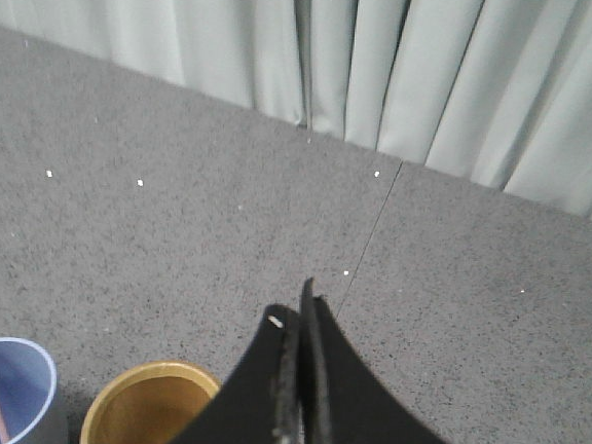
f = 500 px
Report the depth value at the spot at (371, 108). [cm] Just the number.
67.9

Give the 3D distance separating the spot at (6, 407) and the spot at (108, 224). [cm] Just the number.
23.2

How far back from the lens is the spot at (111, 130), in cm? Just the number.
67.9

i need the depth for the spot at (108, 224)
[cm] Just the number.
55.7

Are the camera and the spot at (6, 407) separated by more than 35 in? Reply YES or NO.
NO.

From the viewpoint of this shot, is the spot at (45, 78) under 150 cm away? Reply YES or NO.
YES.

